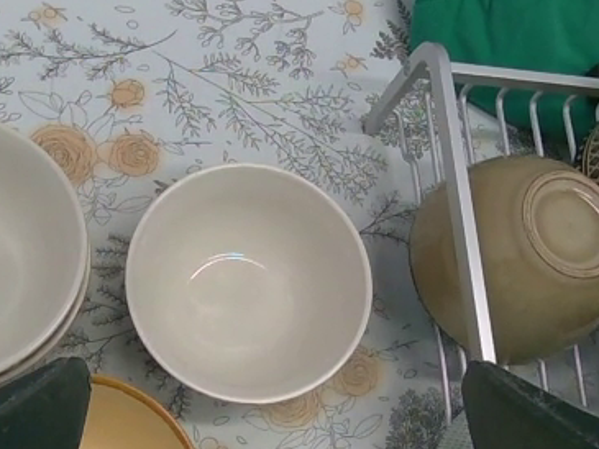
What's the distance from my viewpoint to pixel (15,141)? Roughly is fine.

27 centimetres

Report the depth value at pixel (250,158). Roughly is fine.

39 centimetres

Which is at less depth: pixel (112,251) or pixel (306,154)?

Pixel (112,251)

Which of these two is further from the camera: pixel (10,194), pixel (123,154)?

Pixel (123,154)

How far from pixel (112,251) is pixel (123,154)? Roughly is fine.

6 centimetres

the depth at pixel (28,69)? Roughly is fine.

37 centimetres

